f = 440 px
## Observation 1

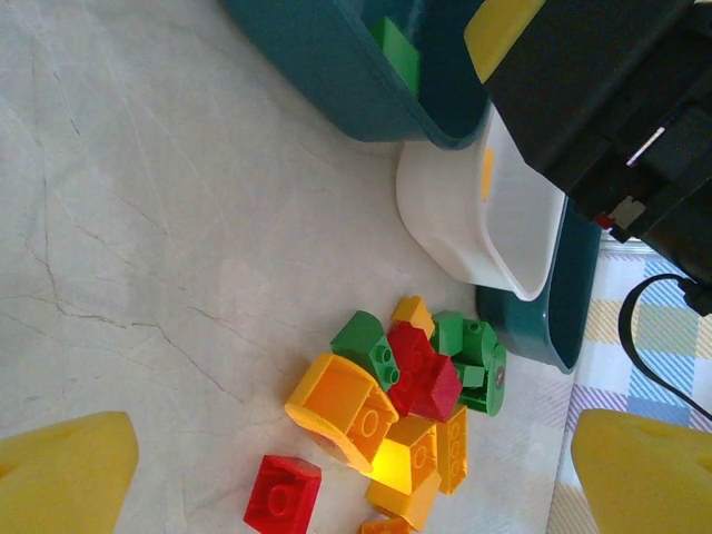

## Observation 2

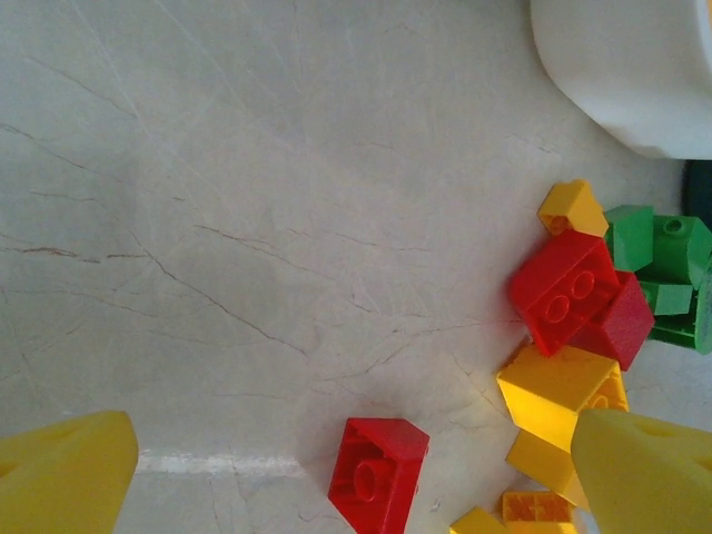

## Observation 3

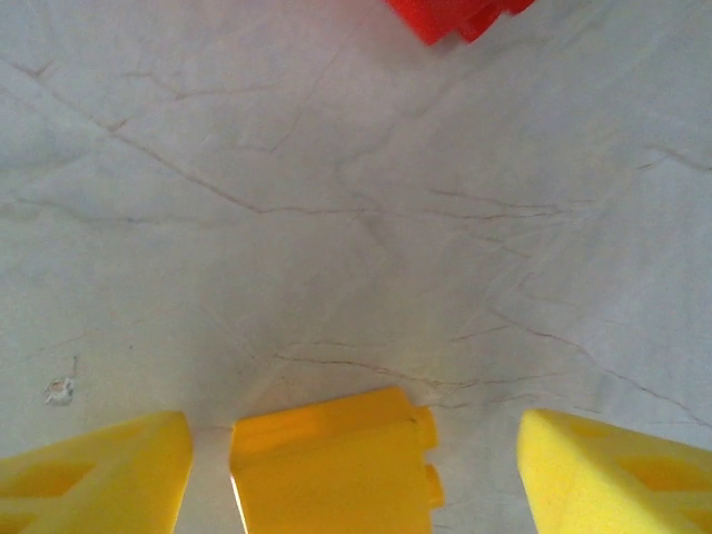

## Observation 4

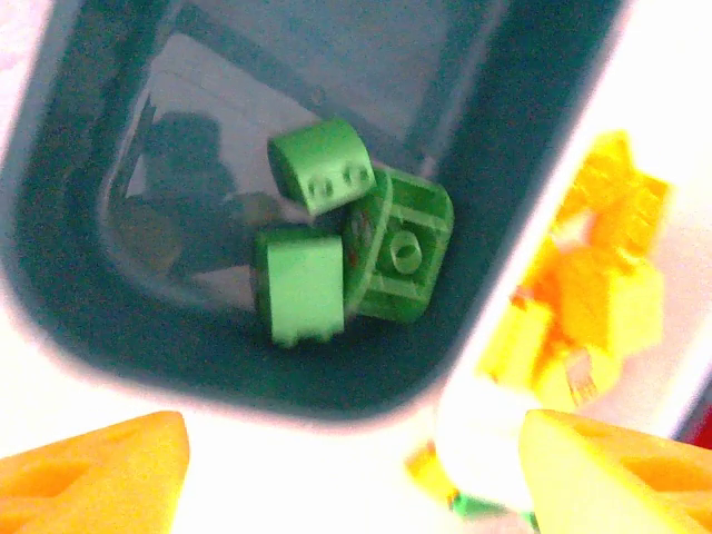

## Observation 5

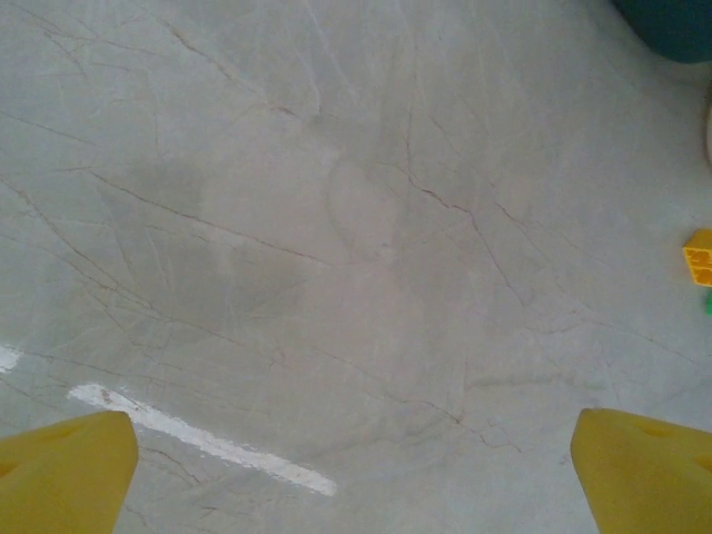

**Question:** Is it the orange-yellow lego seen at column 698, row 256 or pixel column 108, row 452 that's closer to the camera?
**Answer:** pixel column 108, row 452

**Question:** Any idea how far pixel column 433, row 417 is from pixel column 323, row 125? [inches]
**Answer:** 5.6 in

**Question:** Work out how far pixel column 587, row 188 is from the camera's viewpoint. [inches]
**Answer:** 9.0 in

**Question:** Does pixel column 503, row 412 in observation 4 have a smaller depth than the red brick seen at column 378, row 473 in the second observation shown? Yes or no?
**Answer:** no

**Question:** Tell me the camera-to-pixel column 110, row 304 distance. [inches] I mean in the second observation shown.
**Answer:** 4.6 in

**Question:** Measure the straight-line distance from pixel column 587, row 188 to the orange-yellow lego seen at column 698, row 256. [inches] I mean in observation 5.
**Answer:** 4.1 in

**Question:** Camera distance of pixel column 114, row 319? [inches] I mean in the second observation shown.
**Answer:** 4.6 in

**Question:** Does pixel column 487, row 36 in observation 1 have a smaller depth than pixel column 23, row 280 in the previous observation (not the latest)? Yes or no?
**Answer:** no

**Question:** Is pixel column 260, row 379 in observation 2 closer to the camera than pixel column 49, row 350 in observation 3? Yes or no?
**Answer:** no

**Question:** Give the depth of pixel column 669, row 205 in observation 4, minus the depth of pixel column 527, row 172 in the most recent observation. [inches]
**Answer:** 2.9 in

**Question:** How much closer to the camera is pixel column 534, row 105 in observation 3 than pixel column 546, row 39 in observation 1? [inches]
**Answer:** 1.8 in

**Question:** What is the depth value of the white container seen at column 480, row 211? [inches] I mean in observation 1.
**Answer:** 9.4 in

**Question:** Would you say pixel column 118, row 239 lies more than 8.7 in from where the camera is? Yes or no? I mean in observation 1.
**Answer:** no

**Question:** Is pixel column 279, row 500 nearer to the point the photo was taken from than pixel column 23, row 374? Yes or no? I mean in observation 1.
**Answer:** no

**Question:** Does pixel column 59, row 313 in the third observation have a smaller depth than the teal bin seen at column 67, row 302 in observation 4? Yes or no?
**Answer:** yes

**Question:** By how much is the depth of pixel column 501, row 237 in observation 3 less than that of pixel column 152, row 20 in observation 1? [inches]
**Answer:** 2.5 in

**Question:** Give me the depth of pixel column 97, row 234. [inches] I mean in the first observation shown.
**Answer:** 6.0 in

